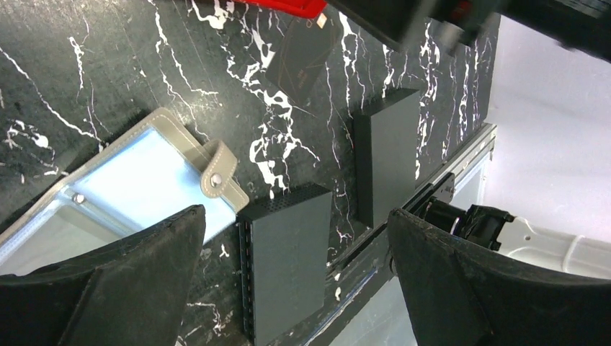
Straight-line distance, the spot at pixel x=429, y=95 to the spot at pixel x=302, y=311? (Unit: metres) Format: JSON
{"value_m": 0.346}

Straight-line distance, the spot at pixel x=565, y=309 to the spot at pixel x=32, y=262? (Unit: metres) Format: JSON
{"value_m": 0.239}

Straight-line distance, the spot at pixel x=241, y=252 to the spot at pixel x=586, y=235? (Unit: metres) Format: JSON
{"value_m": 0.781}

